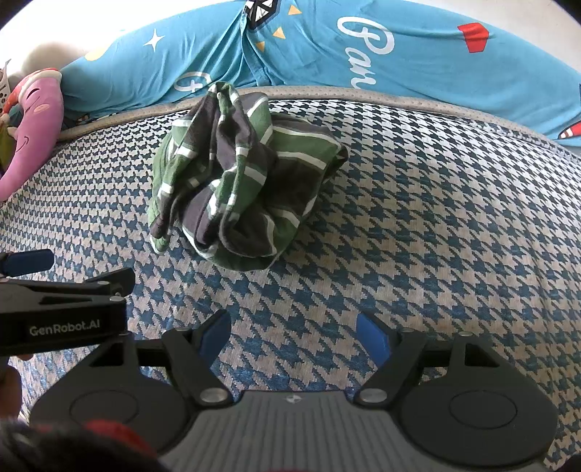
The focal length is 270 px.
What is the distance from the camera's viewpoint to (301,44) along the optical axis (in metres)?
0.324

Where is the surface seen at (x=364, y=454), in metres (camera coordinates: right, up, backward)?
(0.013, -0.037, -0.039)

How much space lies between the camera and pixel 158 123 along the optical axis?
0.380 m

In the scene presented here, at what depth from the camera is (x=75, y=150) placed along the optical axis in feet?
1.288

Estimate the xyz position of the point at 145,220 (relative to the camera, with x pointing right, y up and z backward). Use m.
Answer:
(-0.163, 0.036, -0.265)

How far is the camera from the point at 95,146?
38.5 cm

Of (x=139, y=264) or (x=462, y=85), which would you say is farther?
(x=462, y=85)

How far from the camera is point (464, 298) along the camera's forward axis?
18.6cm

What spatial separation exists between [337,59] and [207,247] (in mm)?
339

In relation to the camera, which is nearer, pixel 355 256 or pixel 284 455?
pixel 284 455

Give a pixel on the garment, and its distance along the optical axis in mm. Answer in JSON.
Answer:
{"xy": [239, 181], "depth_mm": 182}

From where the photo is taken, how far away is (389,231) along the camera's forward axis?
0.227m

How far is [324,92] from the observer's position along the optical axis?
35.9 centimetres

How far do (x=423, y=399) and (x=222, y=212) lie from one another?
170mm

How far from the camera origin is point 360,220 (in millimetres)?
236

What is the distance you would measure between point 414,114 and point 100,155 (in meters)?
0.515

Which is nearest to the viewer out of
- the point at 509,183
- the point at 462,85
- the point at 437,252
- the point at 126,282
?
the point at 126,282

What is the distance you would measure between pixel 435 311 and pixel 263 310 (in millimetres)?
133
